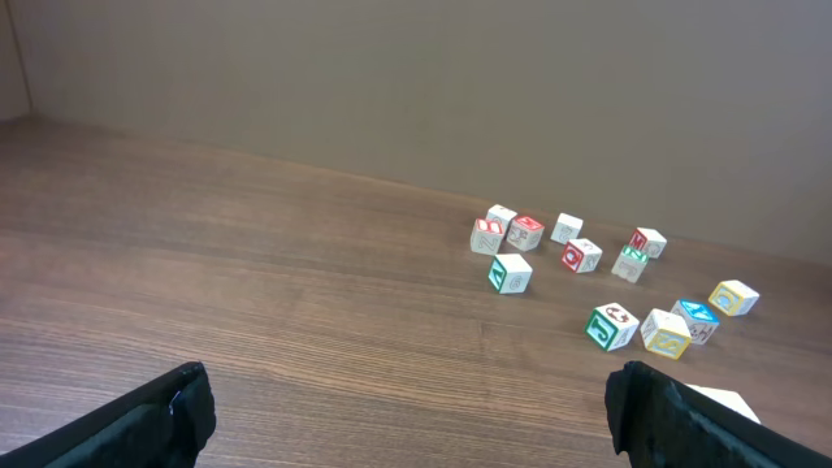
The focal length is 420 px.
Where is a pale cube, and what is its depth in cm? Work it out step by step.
Pixel: (735, 297)
Edges: (724, 312), (743, 283)
Size in the image = sqrt((743 - 724)**2 + (312 - 283)**2) = 35 px
True size ~ 4.0 cm
Depth = focal length * true size / size in the image = 420 * 4.0 / 35 = 48.0 cm
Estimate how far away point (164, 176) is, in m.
0.494
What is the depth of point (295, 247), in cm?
42.1
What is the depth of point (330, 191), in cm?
54.1
